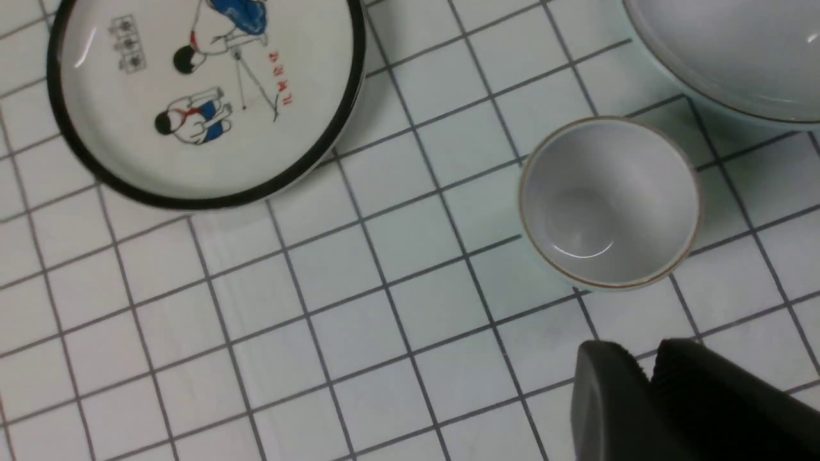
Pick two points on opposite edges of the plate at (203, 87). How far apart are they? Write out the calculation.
Actual span ≈ 18.2 cm
Opposite edges: (52, 105), (353, 105)
Span in pixels = 353 − 52 = 301 px
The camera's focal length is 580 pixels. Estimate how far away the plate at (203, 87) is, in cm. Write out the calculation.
Depth = focal length × actual span ÷ span in pixels = 580 × 18.2 ÷ 301 = 35.1 cm
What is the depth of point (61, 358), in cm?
34.6
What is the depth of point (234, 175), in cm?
33.8
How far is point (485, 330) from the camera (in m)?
0.320
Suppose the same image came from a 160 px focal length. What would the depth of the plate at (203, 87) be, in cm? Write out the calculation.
Depth = focal length × actual span ÷ span in pixels = 160 × 18.2 ÷ 301 = 9.7 cm
